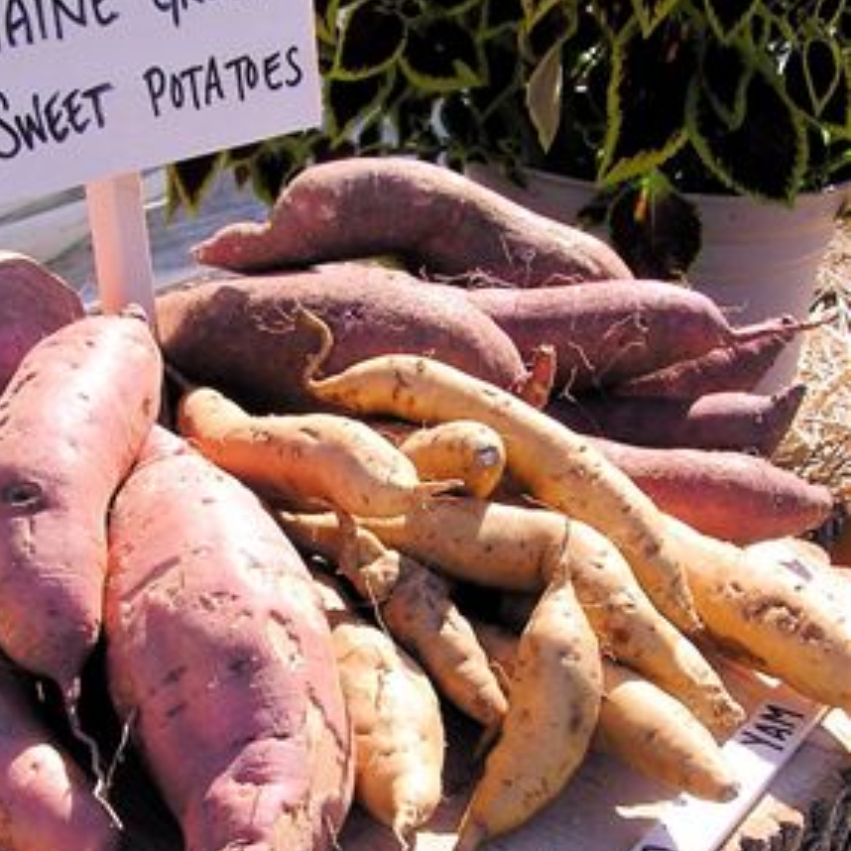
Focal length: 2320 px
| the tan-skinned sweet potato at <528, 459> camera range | 1053mm. |
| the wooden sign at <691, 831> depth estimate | 993mm. |
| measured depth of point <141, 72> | 1052mm. |
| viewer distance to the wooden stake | 1124mm. |
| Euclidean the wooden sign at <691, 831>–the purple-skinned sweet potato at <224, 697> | 218mm. |
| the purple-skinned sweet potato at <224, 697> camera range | 915mm. |
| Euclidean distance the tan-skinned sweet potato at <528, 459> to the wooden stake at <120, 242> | 233mm. |
